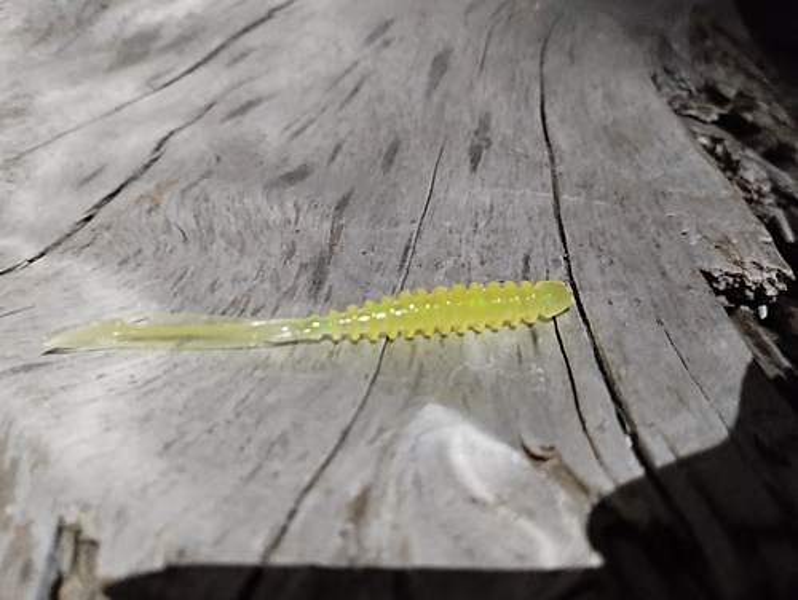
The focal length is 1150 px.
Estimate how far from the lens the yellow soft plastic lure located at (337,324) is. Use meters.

About 0.117 m

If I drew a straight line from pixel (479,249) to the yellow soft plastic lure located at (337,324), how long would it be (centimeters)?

About 2.1 cm

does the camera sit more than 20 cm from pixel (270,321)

No

